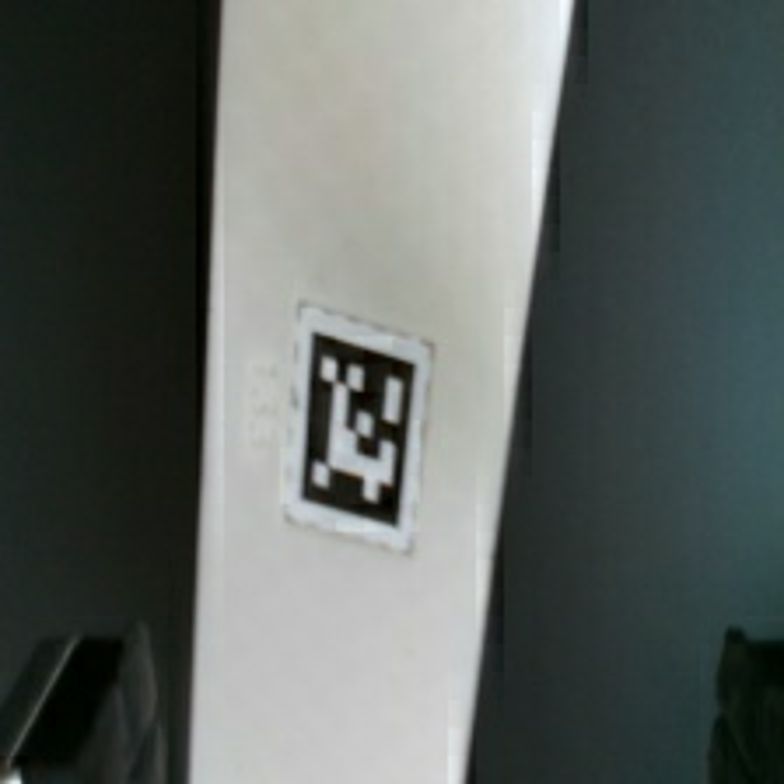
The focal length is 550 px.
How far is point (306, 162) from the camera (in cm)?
9.9
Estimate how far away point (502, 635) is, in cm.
15.1
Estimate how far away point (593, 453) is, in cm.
14.2
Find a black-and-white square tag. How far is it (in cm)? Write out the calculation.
Position in the image: (355, 449)
Edge pixels: (296, 423), (422, 434)
Size in pixels = √((422 - 296)² + (434 - 423)²) = 126 px
Real size ≈ 2.4 cm
Depth = focal length · real size / size in pixels = 550 · 2.4 / 126 = 10.5 cm
